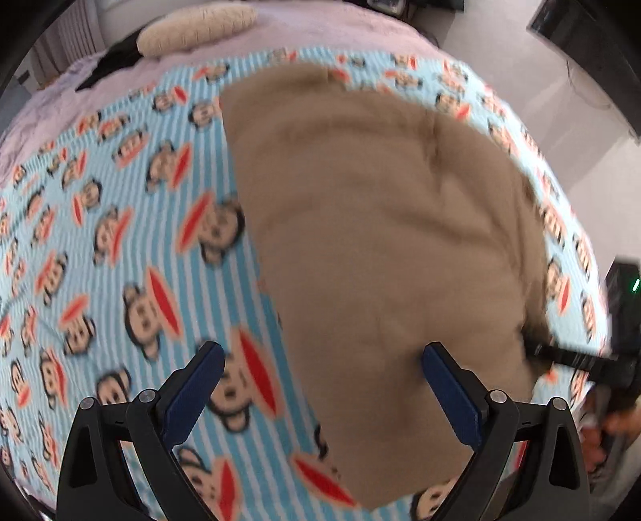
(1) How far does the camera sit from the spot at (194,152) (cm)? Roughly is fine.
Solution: 27 cm
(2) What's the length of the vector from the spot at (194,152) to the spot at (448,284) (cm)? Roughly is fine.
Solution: 33 cm
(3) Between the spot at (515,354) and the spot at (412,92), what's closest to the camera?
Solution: the spot at (515,354)
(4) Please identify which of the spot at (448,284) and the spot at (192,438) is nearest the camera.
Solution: the spot at (448,284)
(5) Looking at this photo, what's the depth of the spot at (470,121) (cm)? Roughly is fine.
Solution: 34 cm
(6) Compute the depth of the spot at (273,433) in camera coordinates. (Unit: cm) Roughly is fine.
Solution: 18 cm
